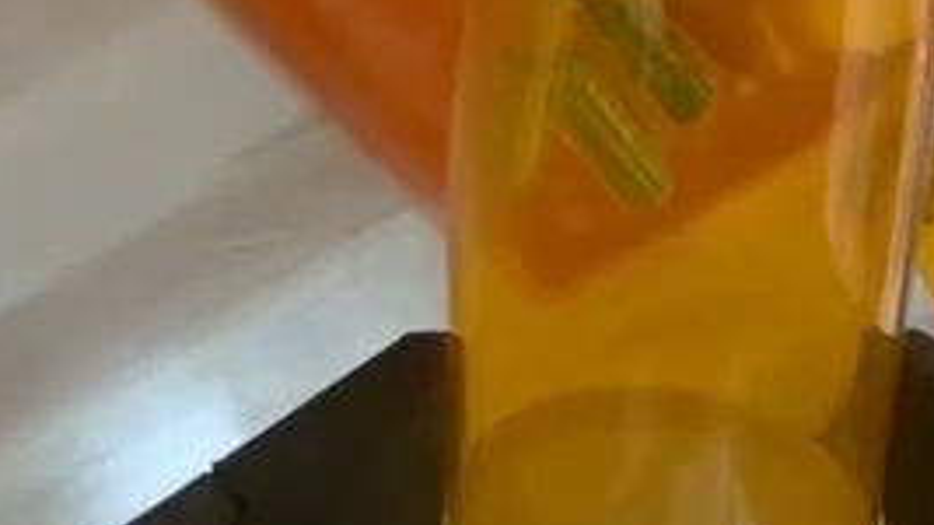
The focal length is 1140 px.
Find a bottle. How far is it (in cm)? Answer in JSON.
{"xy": [708, 8], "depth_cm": 7.9}
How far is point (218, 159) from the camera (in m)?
0.210
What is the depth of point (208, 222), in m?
0.224
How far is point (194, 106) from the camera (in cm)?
19.8
